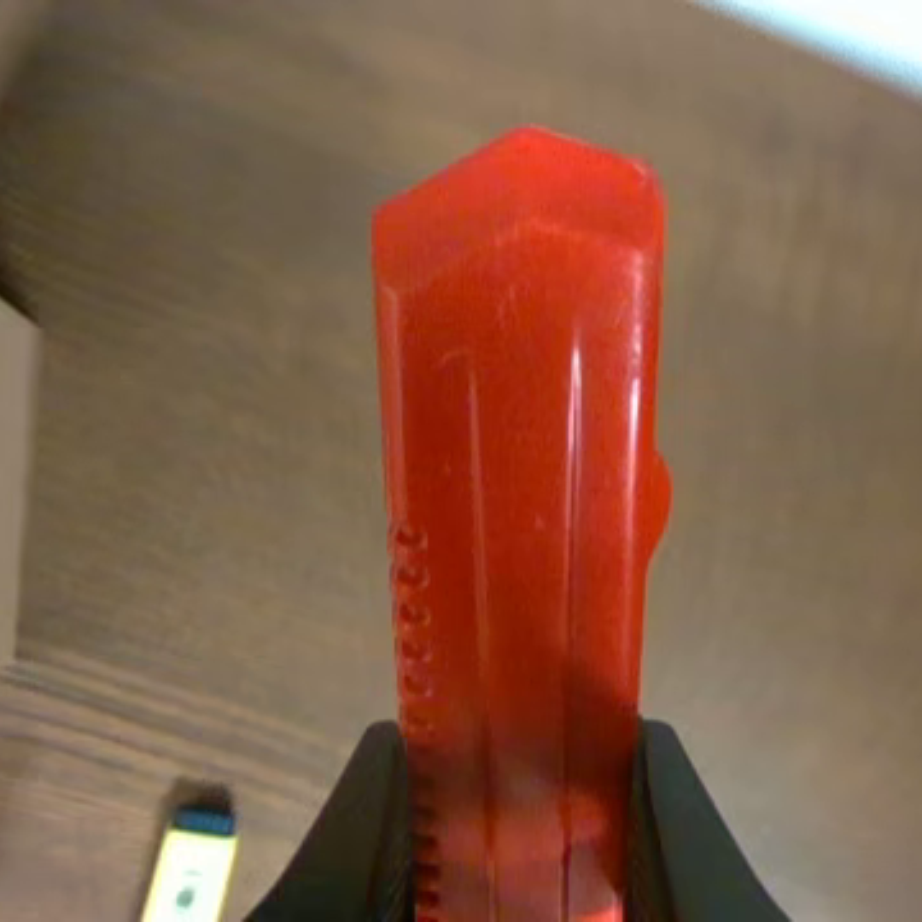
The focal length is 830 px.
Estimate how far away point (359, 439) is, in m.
0.352
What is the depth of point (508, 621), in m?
0.075
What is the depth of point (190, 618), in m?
0.330
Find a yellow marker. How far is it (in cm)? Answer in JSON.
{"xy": [198, 846], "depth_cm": 30.8}
